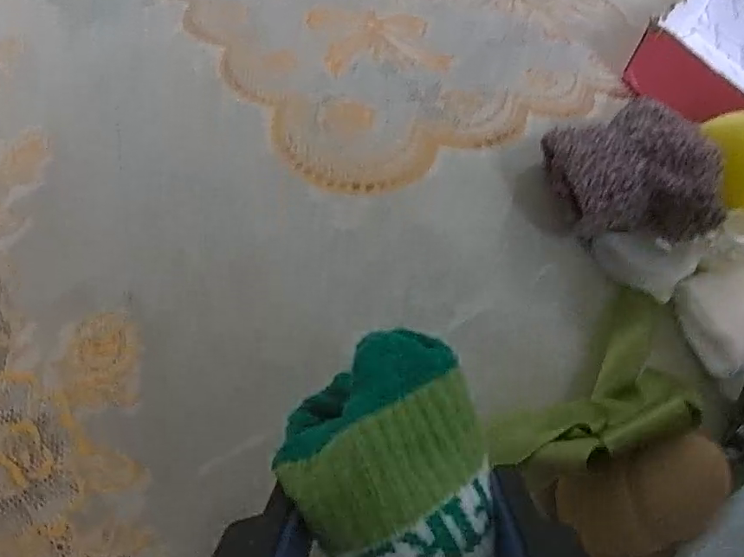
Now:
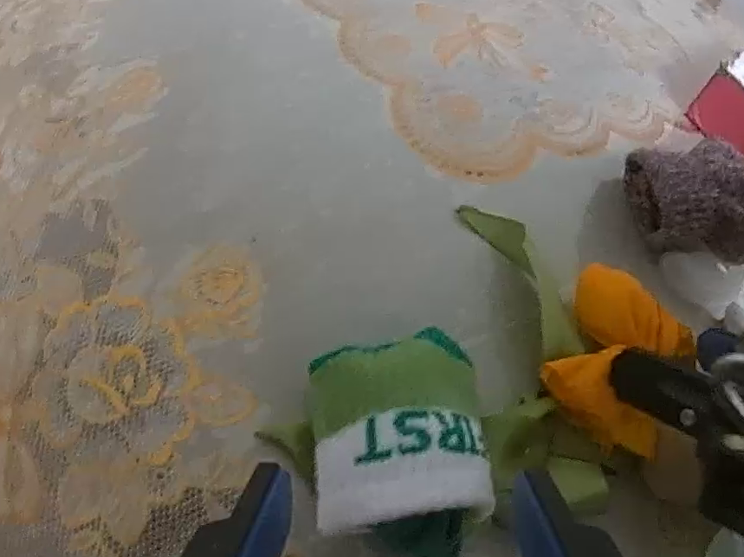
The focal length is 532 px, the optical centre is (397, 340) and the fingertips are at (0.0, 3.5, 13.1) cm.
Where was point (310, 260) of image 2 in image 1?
[185, 315]
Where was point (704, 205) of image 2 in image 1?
[629, 182]
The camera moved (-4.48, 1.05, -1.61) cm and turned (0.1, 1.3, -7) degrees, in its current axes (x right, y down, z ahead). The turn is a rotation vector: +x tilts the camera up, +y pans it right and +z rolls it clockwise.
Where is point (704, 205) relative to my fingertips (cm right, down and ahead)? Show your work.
Same point in image 1: (629, 182)
Lens distortion: too large to triangulate
Estimated depth ≈ 19.3 cm
Right of the camera ≈ 13.0 cm
Down from the camera ≈ -5.7 cm
From the fingertips = (right, down, depth) - fingertips = (13.0, -5.7, 19.3) - (0.0, 3.5, 13.1) = (13.0, -9.2, 6.2) cm
Between the fingers? no
